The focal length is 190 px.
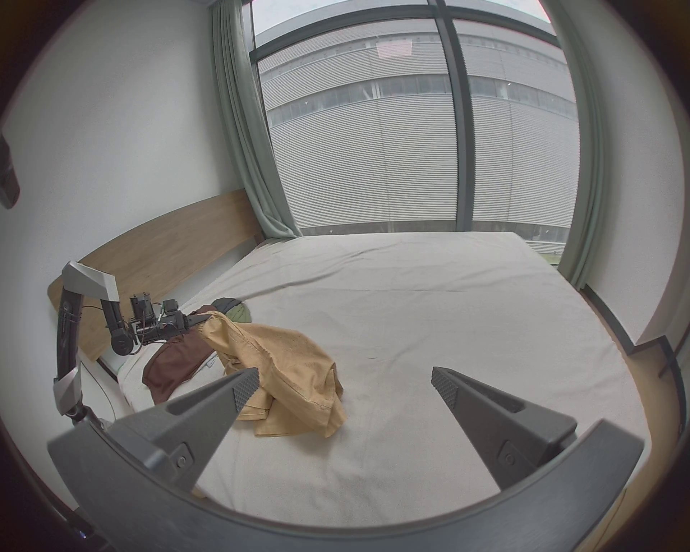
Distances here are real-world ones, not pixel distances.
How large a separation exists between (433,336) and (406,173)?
1129 millimetres

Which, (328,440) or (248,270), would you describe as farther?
(248,270)

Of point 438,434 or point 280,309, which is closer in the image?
point 438,434

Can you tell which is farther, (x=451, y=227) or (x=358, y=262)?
(x=451, y=227)

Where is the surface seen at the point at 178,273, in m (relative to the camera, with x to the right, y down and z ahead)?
(-0.953, -0.013, 0.847)

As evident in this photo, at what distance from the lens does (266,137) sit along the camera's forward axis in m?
1.083

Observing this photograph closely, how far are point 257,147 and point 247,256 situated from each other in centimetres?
81.2

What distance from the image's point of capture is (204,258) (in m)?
1.022

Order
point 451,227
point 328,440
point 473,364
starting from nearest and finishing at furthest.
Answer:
point 328,440 → point 473,364 → point 451,227

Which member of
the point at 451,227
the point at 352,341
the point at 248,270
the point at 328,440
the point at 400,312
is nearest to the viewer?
the point at 328,440

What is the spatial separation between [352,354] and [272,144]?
1557 millimetres

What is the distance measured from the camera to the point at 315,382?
35.2 cm

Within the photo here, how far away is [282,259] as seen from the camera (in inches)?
44.34

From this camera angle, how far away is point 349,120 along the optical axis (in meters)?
1.049

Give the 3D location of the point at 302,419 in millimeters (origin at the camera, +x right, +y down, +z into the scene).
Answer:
(-81, 272, 296)

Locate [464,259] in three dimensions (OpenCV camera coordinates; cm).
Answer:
(57.9, -8.0, 80.3)

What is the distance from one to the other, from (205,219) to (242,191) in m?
0.428

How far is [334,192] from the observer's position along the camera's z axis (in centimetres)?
132.7

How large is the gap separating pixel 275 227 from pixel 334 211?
0.482m

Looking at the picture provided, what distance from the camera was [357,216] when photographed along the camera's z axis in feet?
4.528

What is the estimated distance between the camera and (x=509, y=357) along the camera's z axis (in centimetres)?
35.5

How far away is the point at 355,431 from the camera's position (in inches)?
12.22

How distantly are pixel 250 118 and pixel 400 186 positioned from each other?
3.940 ft
